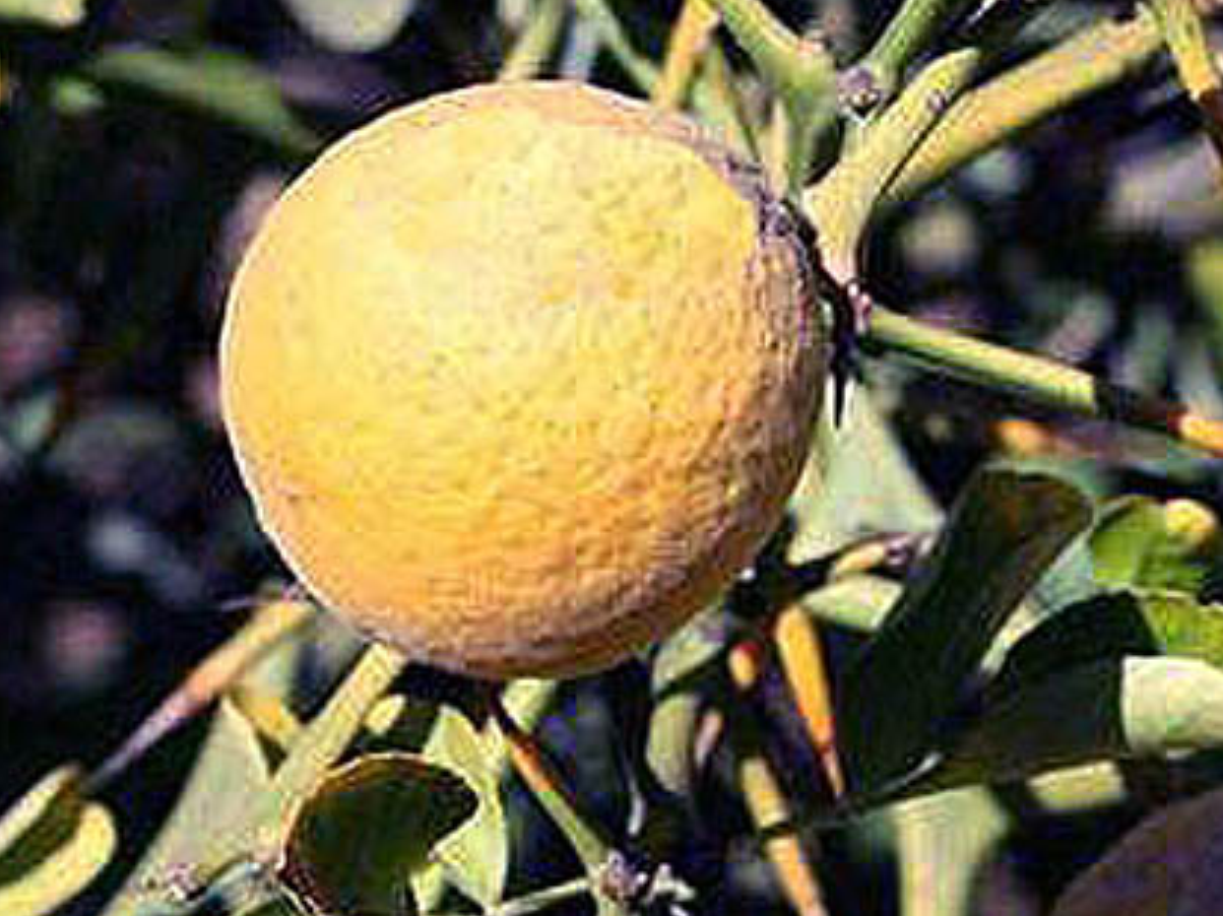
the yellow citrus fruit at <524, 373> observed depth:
39 centimeters.
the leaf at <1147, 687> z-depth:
42 centimeters.
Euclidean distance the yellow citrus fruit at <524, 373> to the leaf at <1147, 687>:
5 centimeters.
